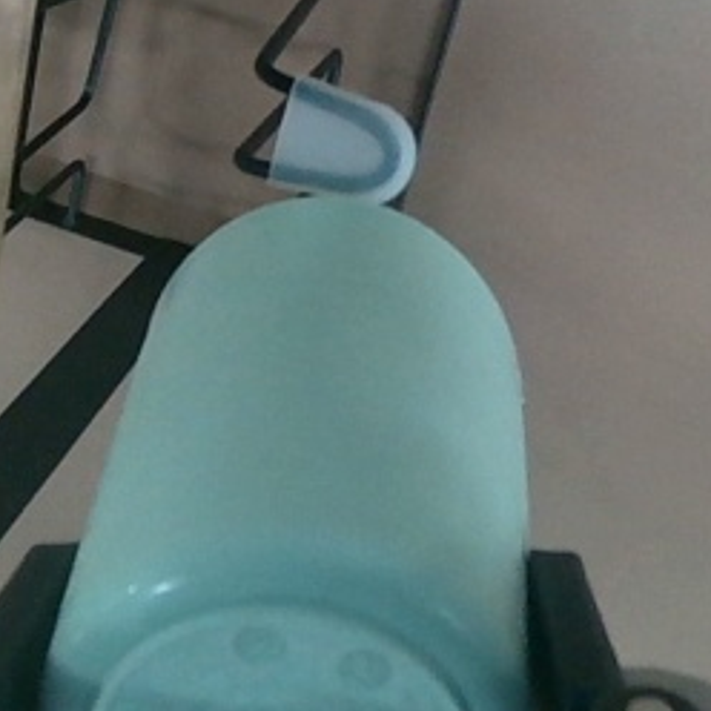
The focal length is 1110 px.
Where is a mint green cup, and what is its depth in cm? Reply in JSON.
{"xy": [285, 698], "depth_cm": 12.2}
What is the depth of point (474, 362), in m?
0.171
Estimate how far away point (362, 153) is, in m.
0.196
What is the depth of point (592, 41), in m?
0.331
